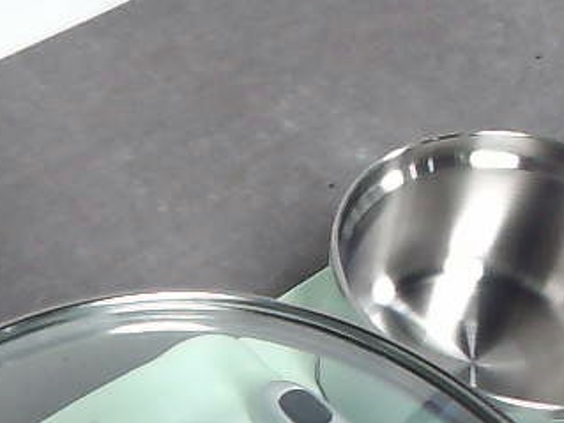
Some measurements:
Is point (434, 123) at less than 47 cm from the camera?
No
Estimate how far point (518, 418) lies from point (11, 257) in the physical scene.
About 35.5 cm
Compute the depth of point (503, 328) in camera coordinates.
About 43.7 cm
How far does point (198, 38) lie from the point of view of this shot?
About 70.3 cm
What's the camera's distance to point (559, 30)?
About 71.7 cm
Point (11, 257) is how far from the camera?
About 53.2 cm
